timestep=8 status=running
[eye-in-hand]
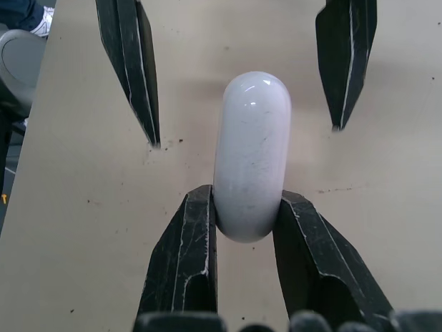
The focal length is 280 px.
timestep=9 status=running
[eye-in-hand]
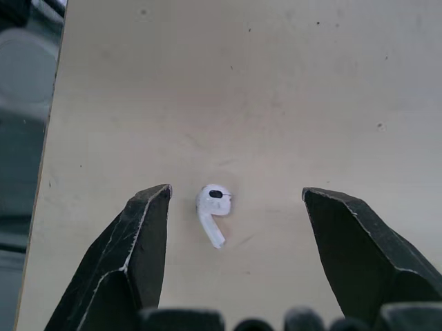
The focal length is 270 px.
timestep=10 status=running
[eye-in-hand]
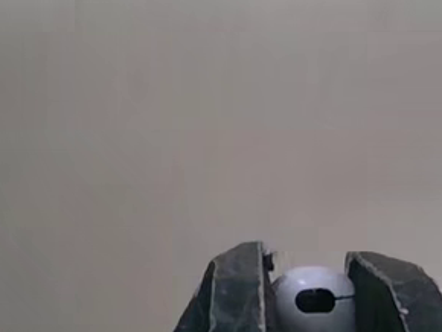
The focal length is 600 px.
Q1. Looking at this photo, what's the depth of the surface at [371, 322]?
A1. About 81 mm.

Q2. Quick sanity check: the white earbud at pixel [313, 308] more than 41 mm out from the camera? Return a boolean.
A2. True

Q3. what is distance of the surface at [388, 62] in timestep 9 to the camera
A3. About 139 mm.

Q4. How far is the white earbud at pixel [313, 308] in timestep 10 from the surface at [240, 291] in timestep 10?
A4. About 20 mm.

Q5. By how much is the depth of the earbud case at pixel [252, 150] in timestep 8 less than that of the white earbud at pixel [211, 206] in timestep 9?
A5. 56 mm.

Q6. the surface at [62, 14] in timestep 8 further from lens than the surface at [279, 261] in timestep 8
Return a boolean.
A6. True

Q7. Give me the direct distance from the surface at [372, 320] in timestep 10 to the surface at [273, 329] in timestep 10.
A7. About 18 mm.

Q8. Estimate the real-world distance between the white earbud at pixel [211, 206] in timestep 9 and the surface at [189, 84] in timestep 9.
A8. About 62 mm.

